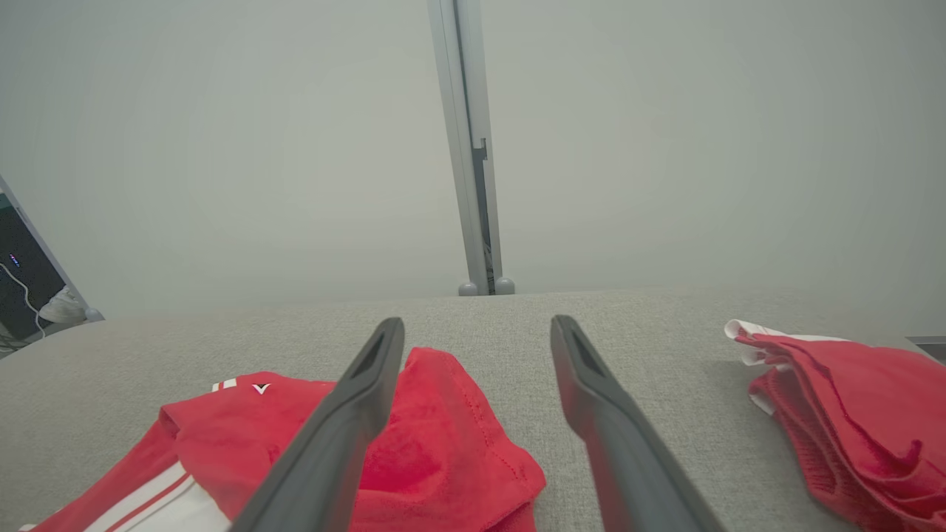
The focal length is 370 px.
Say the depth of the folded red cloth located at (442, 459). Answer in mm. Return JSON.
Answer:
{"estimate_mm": 148}
